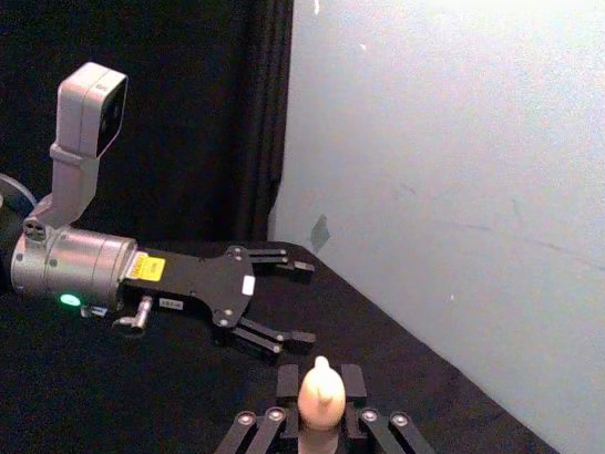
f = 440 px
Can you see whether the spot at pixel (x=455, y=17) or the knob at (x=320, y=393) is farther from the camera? The spot at pixel (x=455, y=17)
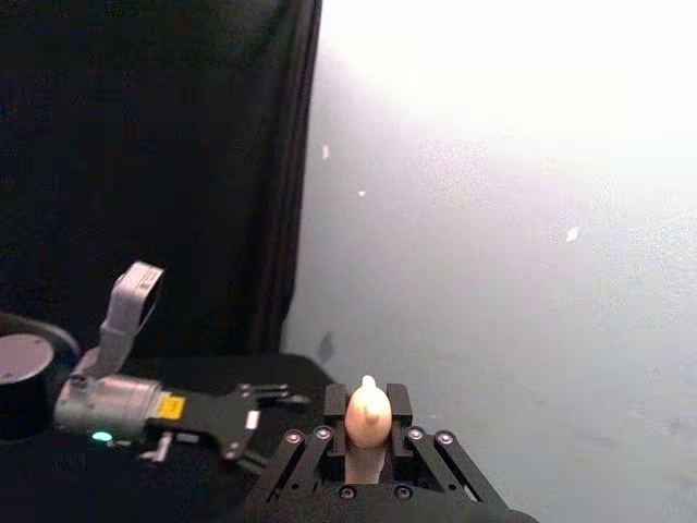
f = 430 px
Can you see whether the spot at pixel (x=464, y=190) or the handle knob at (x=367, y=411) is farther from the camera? The spot at pixel (x=464, y=190)
